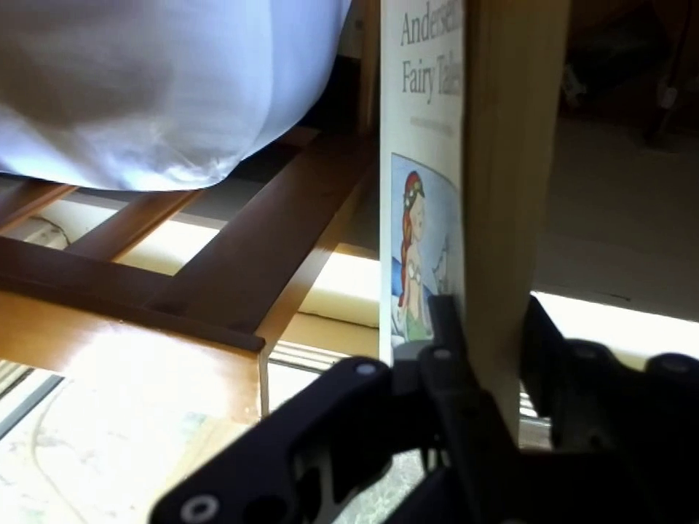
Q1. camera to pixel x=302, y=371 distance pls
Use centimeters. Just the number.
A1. 54.0

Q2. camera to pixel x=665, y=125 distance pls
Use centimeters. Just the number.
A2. 96.6

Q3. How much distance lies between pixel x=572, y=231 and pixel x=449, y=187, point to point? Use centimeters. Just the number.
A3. 50.1

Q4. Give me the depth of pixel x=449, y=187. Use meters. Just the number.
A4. 0.147

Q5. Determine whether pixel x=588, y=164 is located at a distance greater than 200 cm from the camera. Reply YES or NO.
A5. NO.

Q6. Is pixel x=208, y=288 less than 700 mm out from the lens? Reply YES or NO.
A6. YES.

